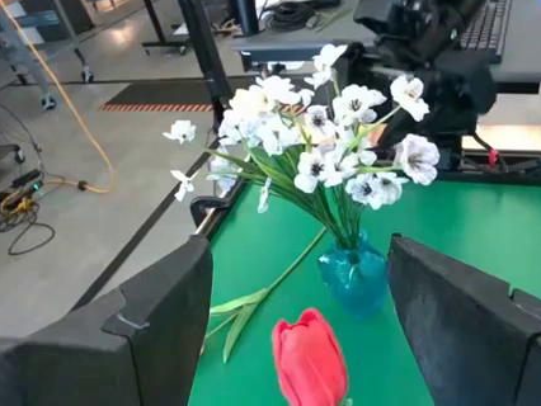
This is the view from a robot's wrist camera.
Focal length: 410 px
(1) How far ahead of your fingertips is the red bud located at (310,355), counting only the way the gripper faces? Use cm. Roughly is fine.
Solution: 5
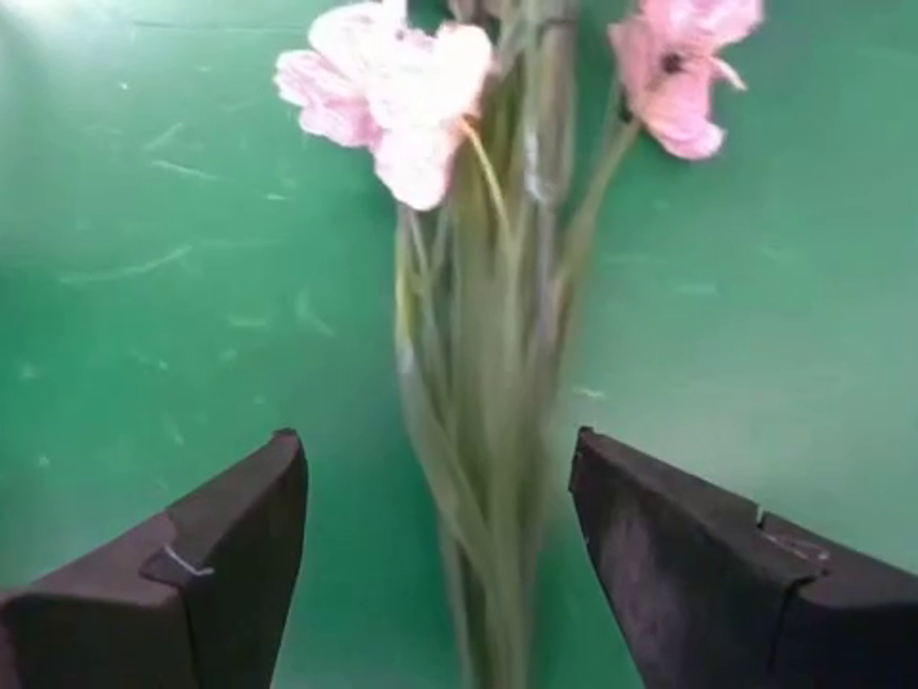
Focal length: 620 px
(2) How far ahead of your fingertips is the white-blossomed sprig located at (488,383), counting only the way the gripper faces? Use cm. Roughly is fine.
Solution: 3
